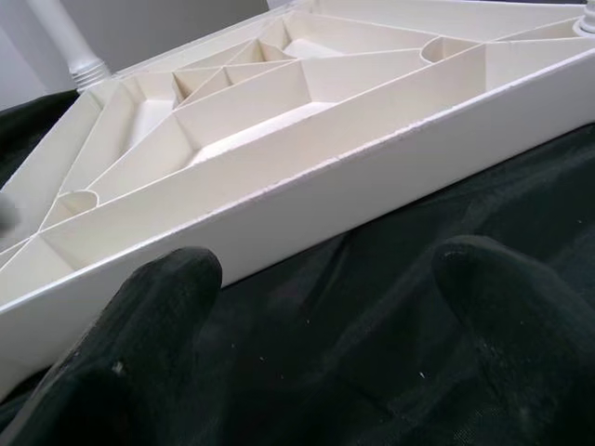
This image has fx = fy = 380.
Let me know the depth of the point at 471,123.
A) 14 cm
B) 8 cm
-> A
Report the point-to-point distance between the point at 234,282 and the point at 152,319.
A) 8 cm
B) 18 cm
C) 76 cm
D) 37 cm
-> A
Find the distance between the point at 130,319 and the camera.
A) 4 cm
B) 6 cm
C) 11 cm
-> B
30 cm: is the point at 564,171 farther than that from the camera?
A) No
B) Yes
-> A
